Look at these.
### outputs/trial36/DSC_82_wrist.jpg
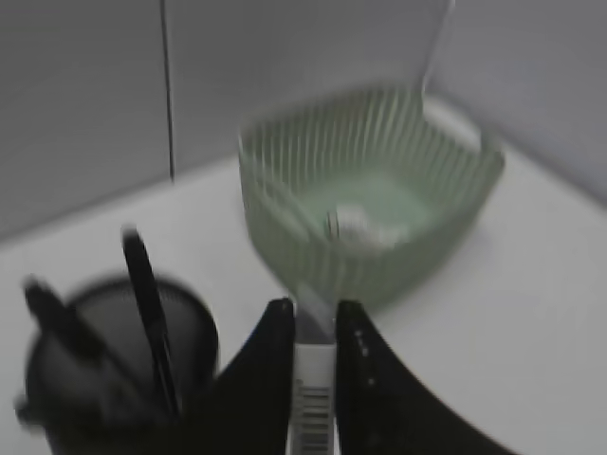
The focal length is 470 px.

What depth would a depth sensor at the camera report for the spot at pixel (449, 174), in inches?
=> 17.6 inches
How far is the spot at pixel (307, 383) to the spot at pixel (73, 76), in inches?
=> 13.1 inches
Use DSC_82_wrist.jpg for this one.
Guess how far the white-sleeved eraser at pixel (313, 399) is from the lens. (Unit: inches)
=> 4.1 inches
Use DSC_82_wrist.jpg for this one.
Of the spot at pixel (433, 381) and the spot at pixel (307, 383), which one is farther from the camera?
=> the spot at pixel (433, 381)
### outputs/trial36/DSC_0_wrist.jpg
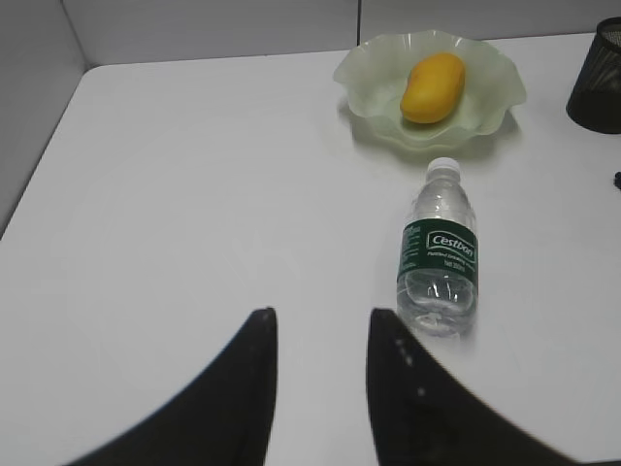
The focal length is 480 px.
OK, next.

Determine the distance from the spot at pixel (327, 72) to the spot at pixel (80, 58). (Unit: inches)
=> 13.8 inches
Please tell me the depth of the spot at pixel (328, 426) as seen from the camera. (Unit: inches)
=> 13.4 inches
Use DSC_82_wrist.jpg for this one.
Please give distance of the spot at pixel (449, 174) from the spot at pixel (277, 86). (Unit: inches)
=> 8.1 inches
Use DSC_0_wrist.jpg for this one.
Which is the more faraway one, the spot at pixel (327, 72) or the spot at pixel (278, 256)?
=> the spot at pixel (327, 72)
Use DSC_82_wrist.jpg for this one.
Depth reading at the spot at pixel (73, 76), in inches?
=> 13.9 inches
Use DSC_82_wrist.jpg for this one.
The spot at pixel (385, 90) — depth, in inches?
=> 18.7 inches
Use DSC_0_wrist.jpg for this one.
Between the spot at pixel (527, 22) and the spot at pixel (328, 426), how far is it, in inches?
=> 24.9 inches
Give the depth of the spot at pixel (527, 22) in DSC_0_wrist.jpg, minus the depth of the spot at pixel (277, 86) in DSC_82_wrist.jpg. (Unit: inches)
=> 7.2 inches
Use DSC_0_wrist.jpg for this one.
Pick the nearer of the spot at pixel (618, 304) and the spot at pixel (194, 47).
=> the spot at pixel (618, 304)
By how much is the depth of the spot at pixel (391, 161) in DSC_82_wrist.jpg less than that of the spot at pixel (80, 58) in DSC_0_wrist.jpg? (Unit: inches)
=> 8.4 inches
